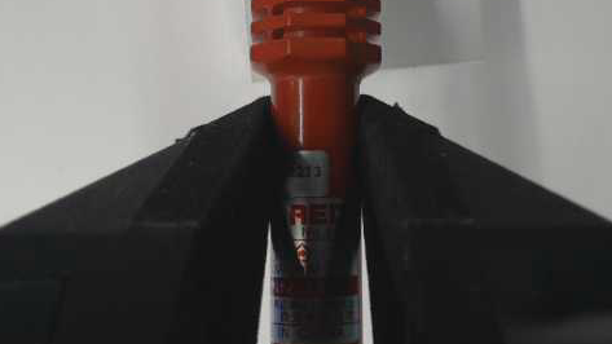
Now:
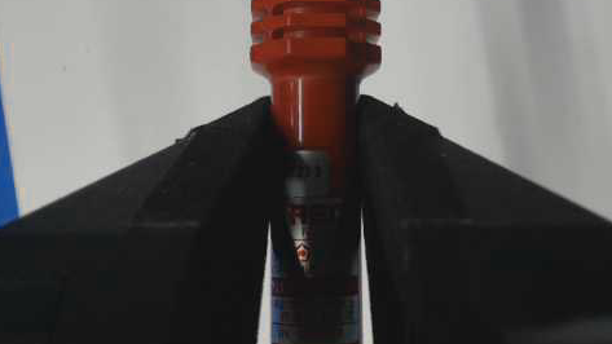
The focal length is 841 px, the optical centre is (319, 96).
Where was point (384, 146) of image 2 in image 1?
on the gripper
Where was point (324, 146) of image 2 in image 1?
moved
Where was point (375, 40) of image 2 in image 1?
on the gripper
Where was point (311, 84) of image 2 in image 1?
moved
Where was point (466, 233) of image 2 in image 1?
on the gripper
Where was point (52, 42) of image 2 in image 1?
hidden
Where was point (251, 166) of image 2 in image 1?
on the gripper
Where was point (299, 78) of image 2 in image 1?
moved
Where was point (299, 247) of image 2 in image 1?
moved
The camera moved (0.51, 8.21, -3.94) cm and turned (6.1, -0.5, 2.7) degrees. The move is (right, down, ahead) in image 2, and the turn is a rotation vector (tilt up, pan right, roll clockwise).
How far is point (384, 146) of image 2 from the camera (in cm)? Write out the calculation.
Same point in image 1: it moves with the camera, so can't triangulate
Depth by eye ~ 11.6 cm
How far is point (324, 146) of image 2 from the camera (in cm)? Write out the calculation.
Same point in image 1: it moved, so can't triangulate
Depth by eye ~ 14.5 cm
